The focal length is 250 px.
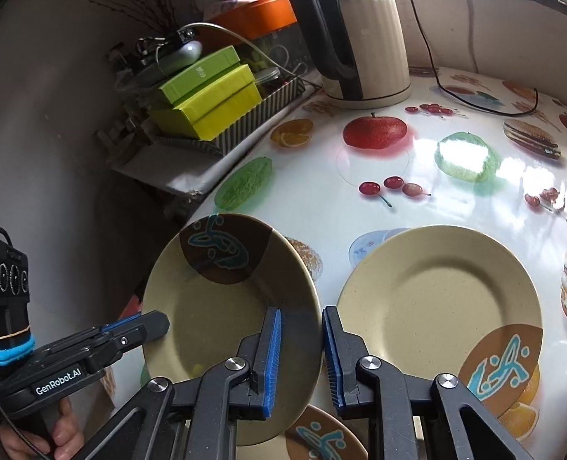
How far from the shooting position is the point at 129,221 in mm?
920

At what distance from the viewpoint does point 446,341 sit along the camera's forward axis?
12.7cm

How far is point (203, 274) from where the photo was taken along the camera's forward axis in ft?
0.55

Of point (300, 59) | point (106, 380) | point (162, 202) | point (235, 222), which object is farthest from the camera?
point (162, 202)

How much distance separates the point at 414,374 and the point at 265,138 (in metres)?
0.35

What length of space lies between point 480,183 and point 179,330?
0.29 meters

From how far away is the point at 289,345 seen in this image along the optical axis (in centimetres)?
11.4

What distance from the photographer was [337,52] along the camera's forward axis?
0.27 meters

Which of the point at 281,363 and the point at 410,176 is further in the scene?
the point at 410,176

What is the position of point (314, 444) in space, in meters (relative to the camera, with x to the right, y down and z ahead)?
(0.018, 0.136, 0.119)

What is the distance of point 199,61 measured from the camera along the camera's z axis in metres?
0.37

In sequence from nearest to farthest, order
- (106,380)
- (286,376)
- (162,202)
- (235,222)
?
(286,376), (235,222), (106,380), (162,202)

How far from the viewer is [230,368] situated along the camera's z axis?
0.245 feet

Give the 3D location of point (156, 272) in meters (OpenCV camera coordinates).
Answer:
(-0.097, 0.031, 0.174)

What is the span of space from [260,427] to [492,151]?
33.1cm

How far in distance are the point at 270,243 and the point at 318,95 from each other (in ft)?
1.24

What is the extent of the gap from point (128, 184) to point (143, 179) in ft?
1.54

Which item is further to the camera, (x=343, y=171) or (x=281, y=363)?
(x=343, y=171)

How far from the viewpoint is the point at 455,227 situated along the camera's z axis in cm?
15.7

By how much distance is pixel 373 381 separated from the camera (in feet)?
0.22

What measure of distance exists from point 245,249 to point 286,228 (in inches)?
3.94

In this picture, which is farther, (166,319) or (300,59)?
(300,59)

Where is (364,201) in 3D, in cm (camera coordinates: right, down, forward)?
(7.5, -2.7, 22.9)
